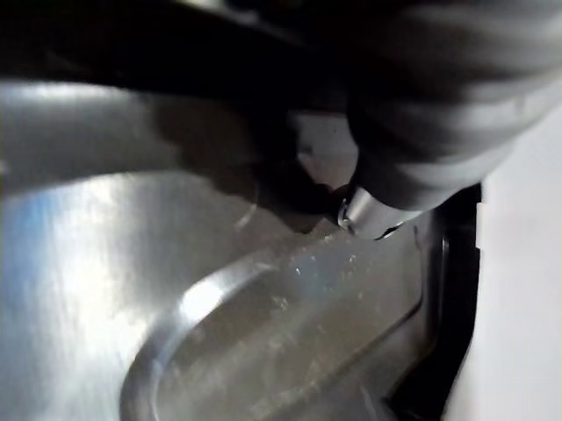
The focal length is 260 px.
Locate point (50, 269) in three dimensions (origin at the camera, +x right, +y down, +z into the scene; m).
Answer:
(-0.057, 0.013, 0.063)

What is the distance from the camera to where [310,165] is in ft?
0.403

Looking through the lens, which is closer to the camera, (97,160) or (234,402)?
(97,160)

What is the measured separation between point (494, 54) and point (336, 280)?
96 mm

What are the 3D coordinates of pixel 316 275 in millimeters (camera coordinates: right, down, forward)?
(12, 25, 113)

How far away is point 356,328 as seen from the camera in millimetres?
134

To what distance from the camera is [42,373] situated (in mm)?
61

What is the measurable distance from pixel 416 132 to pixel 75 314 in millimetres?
94

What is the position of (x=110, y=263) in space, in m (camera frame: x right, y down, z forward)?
(-0.047, 0.012, 0.070)

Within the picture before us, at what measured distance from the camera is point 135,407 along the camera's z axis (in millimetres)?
71

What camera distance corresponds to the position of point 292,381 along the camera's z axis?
110 mm

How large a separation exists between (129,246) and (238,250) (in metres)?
0.032

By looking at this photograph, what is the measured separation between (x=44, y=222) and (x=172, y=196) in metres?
0.029

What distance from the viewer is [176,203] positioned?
0.078 m

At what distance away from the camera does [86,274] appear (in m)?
0.067

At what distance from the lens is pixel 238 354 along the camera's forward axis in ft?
0.306

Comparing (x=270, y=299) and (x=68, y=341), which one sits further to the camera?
(x=270, y=299)

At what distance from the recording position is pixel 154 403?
0.078 metres

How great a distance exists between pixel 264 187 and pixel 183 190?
29 mm

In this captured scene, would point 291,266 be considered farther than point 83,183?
Yes

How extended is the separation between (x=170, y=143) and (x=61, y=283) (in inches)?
1.77
